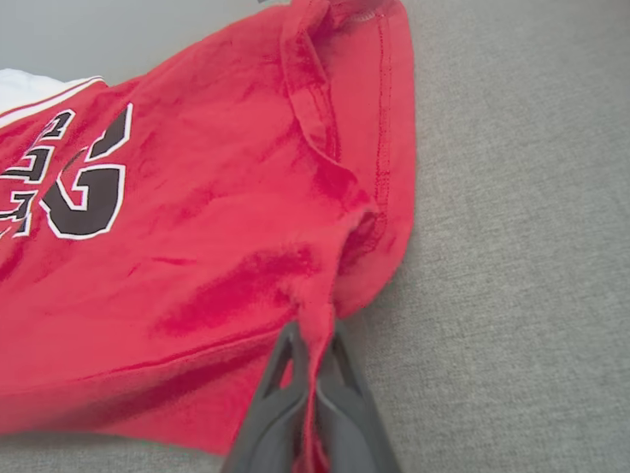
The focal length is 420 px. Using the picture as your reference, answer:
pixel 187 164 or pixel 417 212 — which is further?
pixel 187 164

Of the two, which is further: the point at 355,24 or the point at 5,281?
the point at 355,24

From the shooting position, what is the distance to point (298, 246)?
0.152 m

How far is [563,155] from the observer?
0.564ft

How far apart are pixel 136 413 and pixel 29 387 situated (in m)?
0.045

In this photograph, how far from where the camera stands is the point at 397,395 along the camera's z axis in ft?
0.449

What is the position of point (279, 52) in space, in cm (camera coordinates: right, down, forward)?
(-2.0, -10.2, 25.0)

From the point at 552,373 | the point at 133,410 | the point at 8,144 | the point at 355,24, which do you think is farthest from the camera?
the point at 8,144

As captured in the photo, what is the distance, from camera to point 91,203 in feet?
0.757

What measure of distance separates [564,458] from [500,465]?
0.057 feet

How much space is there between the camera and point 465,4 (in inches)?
10.32

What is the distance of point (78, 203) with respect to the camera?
0.762ft

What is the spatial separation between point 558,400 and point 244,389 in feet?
0.326

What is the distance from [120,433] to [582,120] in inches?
8.91

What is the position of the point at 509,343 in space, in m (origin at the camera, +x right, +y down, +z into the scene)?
(0.063, 0.035, 0.136)

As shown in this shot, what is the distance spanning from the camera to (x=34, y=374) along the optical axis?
16.4cm

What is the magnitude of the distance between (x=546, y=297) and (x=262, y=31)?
20.5 centimetres

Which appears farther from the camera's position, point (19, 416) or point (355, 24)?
point (355, 24)

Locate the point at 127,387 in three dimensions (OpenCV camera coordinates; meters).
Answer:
(-0.071, 0.057, 0.152)

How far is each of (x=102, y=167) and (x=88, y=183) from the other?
0.039 feet

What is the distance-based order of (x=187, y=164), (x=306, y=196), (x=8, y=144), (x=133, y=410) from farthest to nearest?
1. (x=8, y=144)
2. (x=187, y=164)
3. (x=306, y=196)
4. (x=133, y=410)

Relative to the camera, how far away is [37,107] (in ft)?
1.203

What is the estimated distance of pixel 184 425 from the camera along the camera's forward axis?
0.489ft
